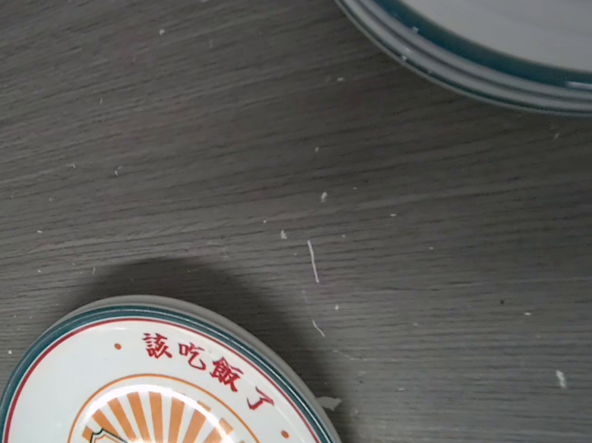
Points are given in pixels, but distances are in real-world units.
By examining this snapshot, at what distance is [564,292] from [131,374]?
0.16m

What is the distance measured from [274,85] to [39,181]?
0.12 meters

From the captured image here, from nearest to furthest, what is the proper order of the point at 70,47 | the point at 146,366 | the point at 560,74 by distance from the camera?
1. the point at 560,74
2. the point at 146,366
3. the point at 70,47

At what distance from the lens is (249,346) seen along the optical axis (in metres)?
0.16

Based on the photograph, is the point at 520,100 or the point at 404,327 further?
the point at 404,327

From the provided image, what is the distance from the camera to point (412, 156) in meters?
0.17

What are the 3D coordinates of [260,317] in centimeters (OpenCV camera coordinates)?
(-1.6, 3.9, 18.1)

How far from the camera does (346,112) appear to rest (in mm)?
174

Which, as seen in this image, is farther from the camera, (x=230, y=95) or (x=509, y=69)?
(x=230, y=95)

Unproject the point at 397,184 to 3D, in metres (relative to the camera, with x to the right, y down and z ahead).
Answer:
(0.035, -0.012, 0.173)

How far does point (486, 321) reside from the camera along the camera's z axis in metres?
0.17

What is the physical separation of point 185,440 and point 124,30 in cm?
17.0

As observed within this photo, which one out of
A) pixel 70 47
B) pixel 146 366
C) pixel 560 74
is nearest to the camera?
pixel 560 74

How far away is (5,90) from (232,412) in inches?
7.13

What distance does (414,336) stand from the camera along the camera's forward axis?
17.4cm

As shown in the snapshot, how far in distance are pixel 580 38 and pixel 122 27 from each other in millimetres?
158

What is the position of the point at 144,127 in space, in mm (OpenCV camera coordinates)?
(-68, -39, 183)

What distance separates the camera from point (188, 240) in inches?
7.19

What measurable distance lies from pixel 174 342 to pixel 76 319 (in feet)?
0.15

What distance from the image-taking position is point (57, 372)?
0.17m

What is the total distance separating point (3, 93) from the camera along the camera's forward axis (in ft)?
0.62

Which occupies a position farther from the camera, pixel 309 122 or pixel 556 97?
pixel 309 122

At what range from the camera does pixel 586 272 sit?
169 millimetres
